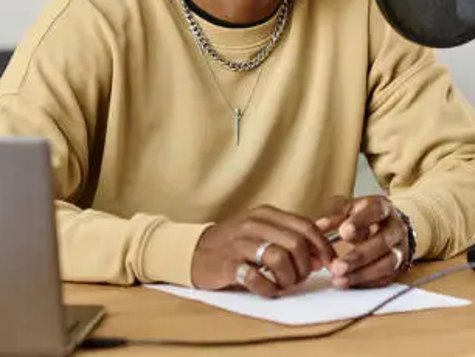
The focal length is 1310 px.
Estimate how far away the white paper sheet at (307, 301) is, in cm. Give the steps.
Edge pixels: (146, 284), (470, 303)
Actual span: about 32.3 cm
Apparent span = sqrt((470 - 146)^2 + (303 - 284)^2) = 325 px
Depth = focal length * actual span / apparent span = 1310 * 32.3 / 325 = 130.2 cm
